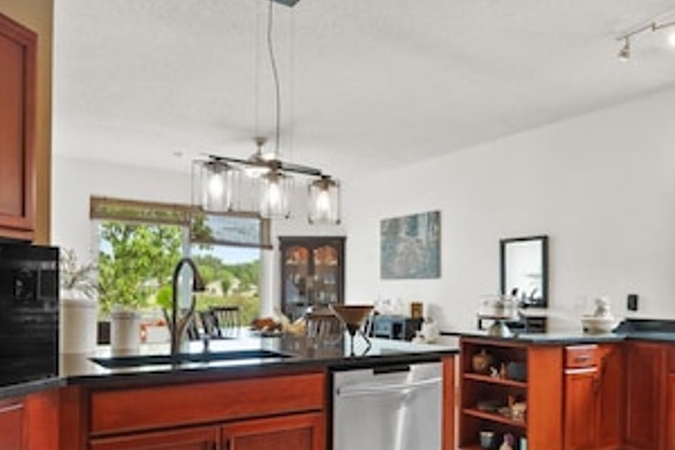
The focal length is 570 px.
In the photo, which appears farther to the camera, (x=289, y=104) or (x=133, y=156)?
(x=133, y=156)

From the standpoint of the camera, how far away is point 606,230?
184 inches

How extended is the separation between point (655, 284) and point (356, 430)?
309 centimetres

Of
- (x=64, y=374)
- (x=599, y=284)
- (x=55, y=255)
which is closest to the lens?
(x=64, y=374)

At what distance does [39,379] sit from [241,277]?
605cm

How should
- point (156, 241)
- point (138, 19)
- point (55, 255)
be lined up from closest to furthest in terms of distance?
1. point (55, 255)
2. point (138, 19)
3. point (156, 241)

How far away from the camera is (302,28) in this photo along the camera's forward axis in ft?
11.9

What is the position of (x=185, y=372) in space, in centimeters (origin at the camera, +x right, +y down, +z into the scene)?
(-53, 54, 203)

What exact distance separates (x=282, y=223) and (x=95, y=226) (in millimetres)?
2368

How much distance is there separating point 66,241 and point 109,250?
1.57 ft

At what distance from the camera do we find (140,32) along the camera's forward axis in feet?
12.4

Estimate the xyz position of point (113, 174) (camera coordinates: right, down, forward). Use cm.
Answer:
(-264, -54, 726)

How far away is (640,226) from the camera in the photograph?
4.42 meters

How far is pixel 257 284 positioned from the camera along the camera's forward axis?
26.0 ft

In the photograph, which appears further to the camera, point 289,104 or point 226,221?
point 226,221

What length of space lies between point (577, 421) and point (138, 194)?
5.75 meters

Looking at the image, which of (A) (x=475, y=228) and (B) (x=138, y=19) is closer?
(B) (x=138, y=19)

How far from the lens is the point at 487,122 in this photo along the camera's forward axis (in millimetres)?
5401

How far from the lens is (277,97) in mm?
4901

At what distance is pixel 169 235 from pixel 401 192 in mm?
2987

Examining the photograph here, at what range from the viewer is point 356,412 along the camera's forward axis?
7.72 feet

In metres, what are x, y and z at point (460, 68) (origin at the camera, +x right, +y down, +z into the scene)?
(0.90, -1.09, 4.19)

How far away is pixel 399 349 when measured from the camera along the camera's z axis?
8.69 ft
